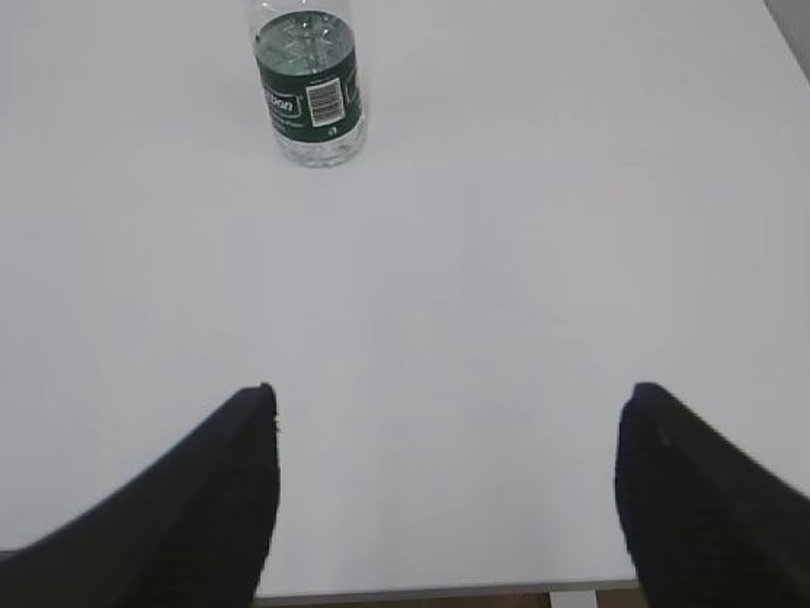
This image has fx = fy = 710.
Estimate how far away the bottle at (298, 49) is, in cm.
40.1
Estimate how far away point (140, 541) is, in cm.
7.4
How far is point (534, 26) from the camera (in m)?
0.568
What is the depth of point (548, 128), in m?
0.495
